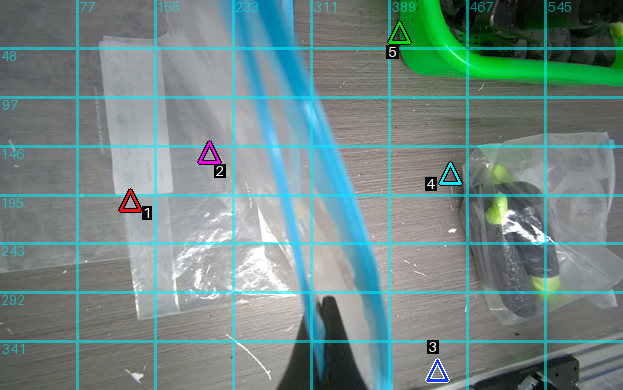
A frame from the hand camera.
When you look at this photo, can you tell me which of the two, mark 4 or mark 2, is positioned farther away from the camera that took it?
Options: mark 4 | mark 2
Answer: mark 4
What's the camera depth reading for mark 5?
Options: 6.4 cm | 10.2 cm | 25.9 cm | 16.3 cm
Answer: 25.9 cm
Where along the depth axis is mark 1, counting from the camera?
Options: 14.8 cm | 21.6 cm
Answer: 21.6 cm
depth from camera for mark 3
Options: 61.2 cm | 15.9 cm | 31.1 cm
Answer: 31.1 cm
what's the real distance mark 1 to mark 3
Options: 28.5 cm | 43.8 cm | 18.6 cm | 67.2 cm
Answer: 43.8 cm
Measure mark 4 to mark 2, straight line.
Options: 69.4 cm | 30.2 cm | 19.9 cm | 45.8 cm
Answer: 30.2 cm
